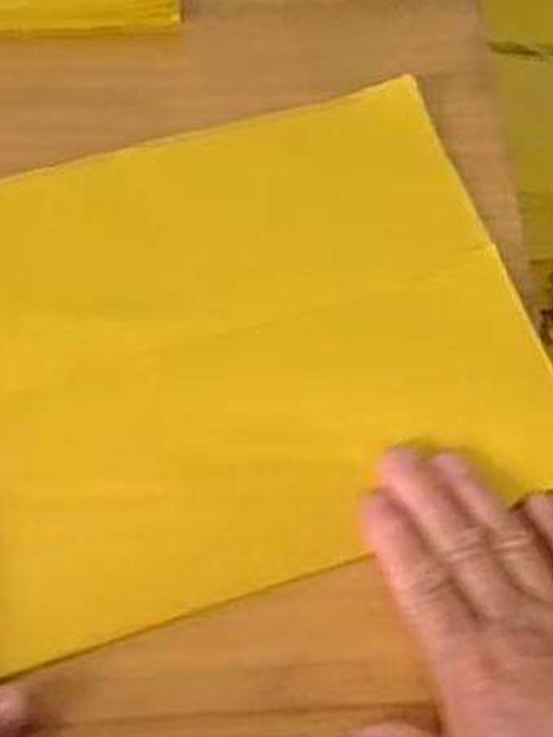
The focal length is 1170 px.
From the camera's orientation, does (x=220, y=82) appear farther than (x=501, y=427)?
Yes

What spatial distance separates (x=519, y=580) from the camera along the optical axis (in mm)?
435

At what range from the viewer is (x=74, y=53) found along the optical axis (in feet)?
1.88

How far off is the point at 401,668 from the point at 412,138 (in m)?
0.23

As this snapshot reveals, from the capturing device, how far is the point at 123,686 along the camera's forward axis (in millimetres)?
439

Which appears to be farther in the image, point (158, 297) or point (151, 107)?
point (151, 107)

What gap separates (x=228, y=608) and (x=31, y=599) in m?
0.07

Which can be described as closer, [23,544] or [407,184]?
[23,544]

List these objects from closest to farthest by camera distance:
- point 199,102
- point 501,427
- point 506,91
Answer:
point 501,427 → point 199,102 → point 506,91

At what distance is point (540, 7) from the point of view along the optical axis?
0.87m

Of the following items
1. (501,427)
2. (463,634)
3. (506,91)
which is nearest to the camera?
(463,634)

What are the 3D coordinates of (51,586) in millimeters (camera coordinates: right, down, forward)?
(-83, 80, 451)

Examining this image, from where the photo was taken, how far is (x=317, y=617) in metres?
0.45

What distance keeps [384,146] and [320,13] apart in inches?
3.81

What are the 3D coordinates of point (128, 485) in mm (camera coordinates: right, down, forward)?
(-58, 45, 470)

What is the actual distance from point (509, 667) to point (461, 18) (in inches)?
12.78

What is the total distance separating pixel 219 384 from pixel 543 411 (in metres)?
0.13

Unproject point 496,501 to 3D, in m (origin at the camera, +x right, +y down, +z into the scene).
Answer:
(0.085, 0.051, 0.458)

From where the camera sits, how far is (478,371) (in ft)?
1.60

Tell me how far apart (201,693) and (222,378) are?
12.2cm

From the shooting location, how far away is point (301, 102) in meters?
0.56

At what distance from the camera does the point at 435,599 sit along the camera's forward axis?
43.2cm

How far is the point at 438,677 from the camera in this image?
1.391 ft
